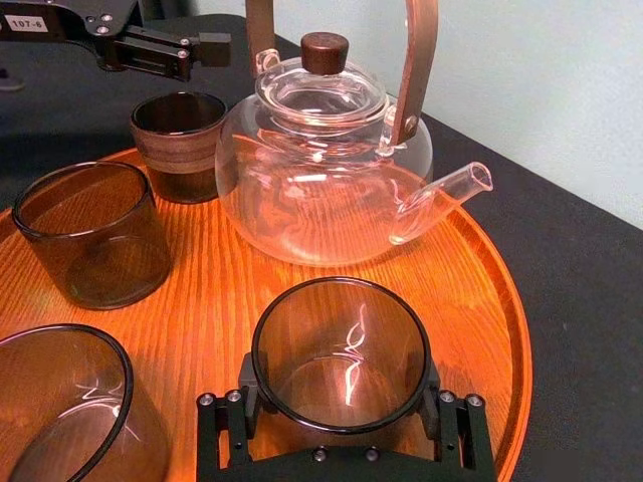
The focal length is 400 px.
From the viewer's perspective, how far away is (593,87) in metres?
0.312

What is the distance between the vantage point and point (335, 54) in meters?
0.212

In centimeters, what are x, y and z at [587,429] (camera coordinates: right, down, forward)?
(13.0, 9.0, 19.3)

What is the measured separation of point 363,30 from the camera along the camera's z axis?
48.6 cm

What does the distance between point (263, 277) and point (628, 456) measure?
20.9cm

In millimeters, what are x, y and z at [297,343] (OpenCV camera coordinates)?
(-12, 46, 188)

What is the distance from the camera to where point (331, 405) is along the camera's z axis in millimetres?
184

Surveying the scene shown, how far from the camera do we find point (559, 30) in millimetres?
316

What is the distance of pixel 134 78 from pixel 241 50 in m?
0.159

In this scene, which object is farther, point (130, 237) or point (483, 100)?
point (483, 100)

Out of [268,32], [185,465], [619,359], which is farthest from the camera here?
[268,32]

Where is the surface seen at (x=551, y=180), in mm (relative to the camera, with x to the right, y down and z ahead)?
(213, -63, 368)

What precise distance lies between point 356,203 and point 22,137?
340 mm

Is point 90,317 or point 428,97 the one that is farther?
point 428,97

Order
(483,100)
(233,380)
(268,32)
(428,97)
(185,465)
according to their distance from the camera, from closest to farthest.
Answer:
1. (185,465)
2. (233,380)
3. (268,32)
4. (483,100)
5. (428,97)

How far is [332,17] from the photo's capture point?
52.2cm

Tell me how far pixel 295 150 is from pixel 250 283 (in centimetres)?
8.8

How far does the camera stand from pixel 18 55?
51.0 cm

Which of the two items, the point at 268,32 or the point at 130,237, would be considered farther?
the point at 268,32

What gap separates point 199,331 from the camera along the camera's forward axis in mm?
221

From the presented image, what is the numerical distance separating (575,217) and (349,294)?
9.41 inches

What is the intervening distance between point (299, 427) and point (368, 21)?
47.6 centimetres

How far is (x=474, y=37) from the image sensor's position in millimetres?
375
